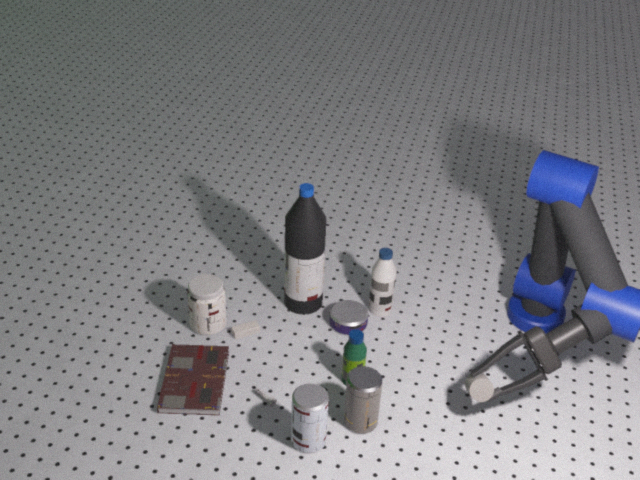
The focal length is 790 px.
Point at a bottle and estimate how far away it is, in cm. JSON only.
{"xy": [382, 284], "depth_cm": 172.6}
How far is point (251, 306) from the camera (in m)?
1.795
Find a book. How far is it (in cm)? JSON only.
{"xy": [194, 380], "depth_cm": 158.6}
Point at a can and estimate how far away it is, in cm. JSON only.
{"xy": [309, 418], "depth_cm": 141.0}
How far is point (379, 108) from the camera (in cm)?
260.2
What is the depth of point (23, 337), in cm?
169.1
